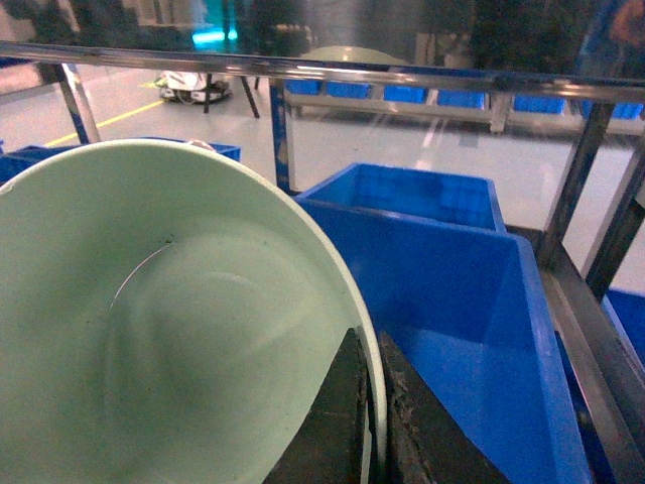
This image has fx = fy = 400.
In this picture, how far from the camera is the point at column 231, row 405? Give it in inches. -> 5.1 inches or so.
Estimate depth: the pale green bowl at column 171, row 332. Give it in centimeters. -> Estimated at 13.5 centimeters.
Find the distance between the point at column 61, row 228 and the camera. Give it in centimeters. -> Roughly 11.4 centimeters.
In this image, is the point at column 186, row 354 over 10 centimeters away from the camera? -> Yep
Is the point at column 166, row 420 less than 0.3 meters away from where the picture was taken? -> Yep
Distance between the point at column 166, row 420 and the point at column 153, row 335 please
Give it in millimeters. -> 28 millimeters
